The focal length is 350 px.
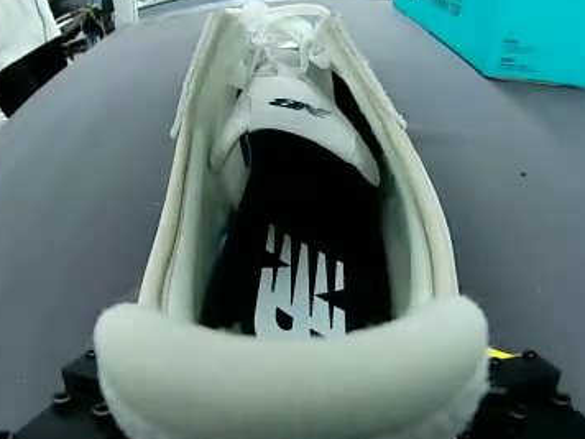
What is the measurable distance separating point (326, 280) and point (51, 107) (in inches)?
18.56

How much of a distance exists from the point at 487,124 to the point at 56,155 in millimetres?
396

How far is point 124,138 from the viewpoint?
27.6 centimetres

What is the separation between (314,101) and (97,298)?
0.489 feet

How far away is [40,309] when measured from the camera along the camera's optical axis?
158 mm

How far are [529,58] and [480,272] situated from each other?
0.298m

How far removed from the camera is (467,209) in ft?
0.604

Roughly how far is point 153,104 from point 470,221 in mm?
305

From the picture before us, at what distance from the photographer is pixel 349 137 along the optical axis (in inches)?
4.28

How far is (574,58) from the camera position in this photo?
277 millimetres

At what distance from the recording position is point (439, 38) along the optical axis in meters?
0.402

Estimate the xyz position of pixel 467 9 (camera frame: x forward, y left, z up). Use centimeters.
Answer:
(31.1, -20.1, 24.7)

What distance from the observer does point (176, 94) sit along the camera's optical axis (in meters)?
0.328

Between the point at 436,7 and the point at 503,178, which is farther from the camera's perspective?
the point at 436,7

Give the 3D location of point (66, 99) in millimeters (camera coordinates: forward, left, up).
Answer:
(386, 318, 163)

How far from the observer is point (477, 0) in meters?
0.286

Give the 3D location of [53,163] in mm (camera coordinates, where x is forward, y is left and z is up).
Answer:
(268, 228, 51)

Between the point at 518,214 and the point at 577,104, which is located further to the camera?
the point at 577,104

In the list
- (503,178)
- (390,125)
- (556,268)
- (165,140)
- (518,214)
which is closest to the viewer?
(390,125)

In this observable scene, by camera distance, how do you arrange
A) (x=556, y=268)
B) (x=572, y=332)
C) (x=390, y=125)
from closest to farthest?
1. (x=390, y=125)
2. (x=572, y=332)
3. (x=556, y=268)

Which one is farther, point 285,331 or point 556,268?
point 556,268

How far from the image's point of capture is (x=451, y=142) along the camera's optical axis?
0.231 meters

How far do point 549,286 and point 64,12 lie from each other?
98.10 inches
